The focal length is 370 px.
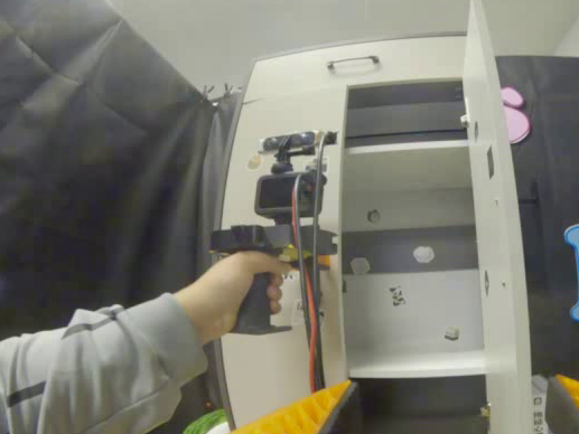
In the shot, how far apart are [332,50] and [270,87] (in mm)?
172

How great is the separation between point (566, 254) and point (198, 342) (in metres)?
0.93

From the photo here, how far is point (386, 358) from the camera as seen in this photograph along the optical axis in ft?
2.25

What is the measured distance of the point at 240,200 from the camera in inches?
27.87

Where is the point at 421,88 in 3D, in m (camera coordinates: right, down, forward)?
(0.260, -0.319, 0.694)

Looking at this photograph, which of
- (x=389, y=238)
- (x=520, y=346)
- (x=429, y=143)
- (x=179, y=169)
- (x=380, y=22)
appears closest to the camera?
(x=520, y=346)

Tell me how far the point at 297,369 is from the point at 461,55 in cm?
80.2

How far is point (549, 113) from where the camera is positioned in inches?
33.94

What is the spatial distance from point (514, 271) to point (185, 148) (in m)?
1.20

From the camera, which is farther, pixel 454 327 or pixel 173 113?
pixel 173 113

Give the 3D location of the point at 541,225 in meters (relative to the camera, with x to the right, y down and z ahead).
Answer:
(0.677, 0.021, 0.799)

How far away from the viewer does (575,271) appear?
0.73 meters

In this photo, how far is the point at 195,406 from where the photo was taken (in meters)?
0.95

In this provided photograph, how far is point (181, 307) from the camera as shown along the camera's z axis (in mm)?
348

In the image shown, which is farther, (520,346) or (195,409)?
(195,409)

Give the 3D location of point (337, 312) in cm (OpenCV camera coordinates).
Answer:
(7.8, 19.0, 61.3)

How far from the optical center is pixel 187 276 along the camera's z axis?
1.12 m

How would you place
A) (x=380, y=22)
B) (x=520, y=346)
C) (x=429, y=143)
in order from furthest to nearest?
(x=380, y=22), (x=429, y=143), (x=520, y=346)

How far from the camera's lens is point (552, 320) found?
2.387 feet

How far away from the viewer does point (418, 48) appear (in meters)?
0.69

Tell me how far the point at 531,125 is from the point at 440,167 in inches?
18.05

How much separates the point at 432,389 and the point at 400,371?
13.08 inches

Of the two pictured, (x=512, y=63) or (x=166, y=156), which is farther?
(x=166, y=156)
